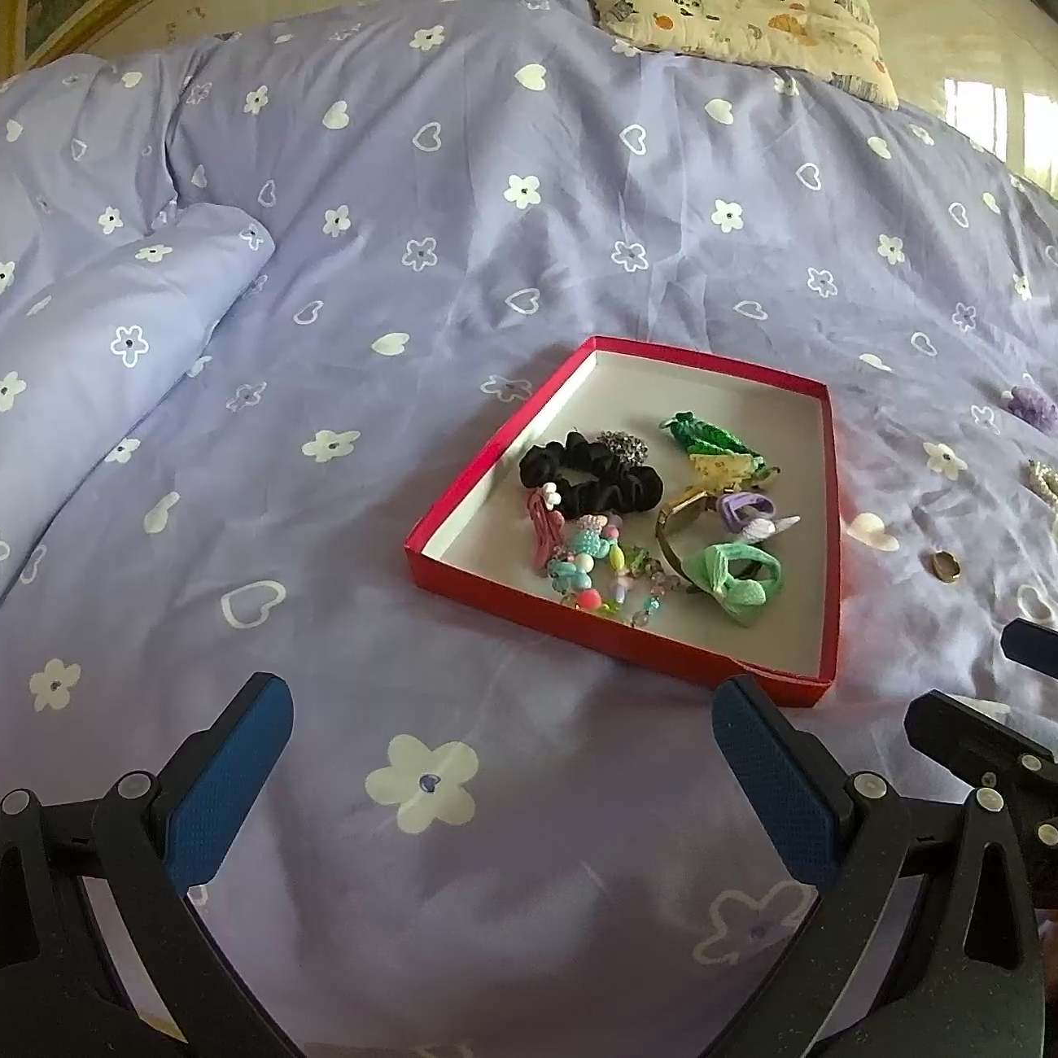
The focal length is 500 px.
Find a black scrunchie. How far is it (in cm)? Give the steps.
Pixel: (622, 490)
Opposite edges: (527, 453), (646, 511)
Size in the image = sqrt((646 - 527)**2 + (511 - 453)**2) = 132 px
Actual size ~ 7.8 cm
Distance from the camera = focal length * actual size / size in the image = 500 * 7.8 / 132 = 29.5 cm
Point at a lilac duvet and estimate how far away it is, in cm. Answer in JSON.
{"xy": [207, 310], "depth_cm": 46.3}
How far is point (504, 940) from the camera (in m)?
0.122
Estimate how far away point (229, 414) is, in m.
0.394
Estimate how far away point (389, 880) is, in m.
0.141
